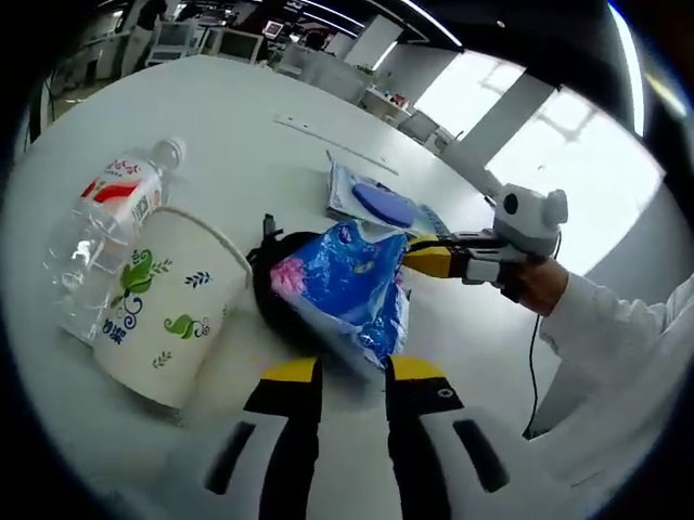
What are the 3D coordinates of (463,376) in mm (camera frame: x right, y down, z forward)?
(125, 136, 214)

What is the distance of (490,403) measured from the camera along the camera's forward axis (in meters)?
0.208

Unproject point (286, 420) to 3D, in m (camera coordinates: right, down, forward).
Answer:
(-0.024, 0.057, 0.063)

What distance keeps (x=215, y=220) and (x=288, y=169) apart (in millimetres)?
135

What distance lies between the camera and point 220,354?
0.114 metres

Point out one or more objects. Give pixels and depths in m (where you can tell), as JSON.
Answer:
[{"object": "blue tissue pack", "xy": [344, 287], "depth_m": 0.142}, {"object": "paper cup", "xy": [169, 314], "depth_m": 0.066}, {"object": "white counter", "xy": [248, 153], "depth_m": 0.246}, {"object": "clear water bottle", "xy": [103, 232]}]

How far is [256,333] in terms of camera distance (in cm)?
13.6

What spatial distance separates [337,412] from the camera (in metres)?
0.130

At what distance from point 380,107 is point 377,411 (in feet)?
12.066

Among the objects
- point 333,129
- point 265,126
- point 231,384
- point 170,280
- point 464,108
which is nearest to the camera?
point 170,280

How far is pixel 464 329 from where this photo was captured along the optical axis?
10.52 inches

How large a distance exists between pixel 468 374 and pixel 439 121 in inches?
157.31

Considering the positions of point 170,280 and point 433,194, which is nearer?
point 170,280

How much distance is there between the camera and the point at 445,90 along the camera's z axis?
304.7 cm

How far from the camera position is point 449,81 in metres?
2.953

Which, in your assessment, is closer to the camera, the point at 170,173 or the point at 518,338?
the point at 170,173

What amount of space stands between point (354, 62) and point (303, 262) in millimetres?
5897

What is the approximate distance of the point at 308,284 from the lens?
13.0cm
